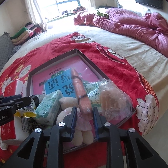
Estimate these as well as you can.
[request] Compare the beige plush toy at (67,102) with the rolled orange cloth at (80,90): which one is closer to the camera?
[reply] The closer one is the rolled orange cloth.
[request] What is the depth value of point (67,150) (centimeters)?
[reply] 10.4 cm or so.
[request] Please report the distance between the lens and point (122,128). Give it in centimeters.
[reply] It's roughly 13.4 cm from the lens.
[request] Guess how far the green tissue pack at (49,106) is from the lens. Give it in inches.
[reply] About 5.3 in from the camera.
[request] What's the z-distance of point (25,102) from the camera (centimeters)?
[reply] Point (25,102) sits about 11.8 cm away.
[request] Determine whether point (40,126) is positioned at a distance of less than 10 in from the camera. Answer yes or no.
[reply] yes
